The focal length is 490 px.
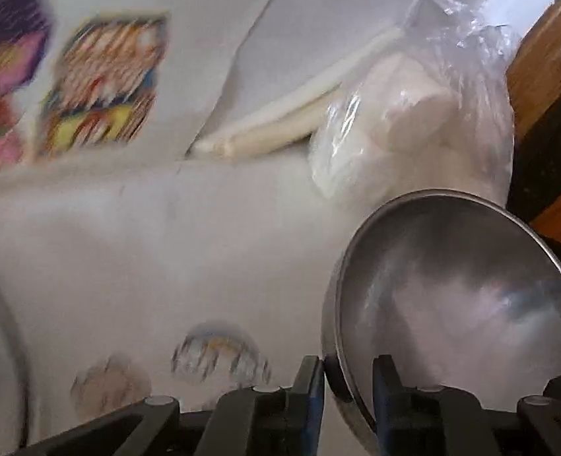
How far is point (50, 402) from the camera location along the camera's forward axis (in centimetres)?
20.9

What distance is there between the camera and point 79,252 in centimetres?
27.4

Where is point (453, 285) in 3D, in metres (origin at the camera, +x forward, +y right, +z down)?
(0.197, 0.072, 0.024)

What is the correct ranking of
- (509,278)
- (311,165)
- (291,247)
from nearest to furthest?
1. (509,278)
2. (291,247)
3. (311,165)

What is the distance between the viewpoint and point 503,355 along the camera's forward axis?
187 millimetres

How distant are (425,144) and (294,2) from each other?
15.8 cm

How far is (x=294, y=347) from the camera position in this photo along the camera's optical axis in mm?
307

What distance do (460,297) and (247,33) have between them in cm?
23.7

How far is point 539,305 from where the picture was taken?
0.629 feet

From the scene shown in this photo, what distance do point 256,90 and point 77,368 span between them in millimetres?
256

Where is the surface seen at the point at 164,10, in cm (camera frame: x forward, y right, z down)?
(26.9, -7.2, -12.9)

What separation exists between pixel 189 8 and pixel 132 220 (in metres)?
0.137

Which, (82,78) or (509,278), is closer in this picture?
(509,278)

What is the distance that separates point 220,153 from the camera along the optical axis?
388mm

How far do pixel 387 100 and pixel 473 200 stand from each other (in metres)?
0.195

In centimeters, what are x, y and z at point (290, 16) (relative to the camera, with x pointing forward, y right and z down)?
(34.6, 0.4, -15.7)

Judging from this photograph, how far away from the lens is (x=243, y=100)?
0.387 metres

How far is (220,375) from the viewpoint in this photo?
0.880 ft

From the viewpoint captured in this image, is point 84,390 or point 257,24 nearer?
point 84,390

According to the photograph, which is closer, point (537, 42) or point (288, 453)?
point (288, 453)

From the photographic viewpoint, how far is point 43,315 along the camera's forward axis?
0.237 metres

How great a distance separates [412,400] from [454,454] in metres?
0.033

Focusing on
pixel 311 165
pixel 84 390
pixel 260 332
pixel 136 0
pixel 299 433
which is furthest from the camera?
pixel 311 165
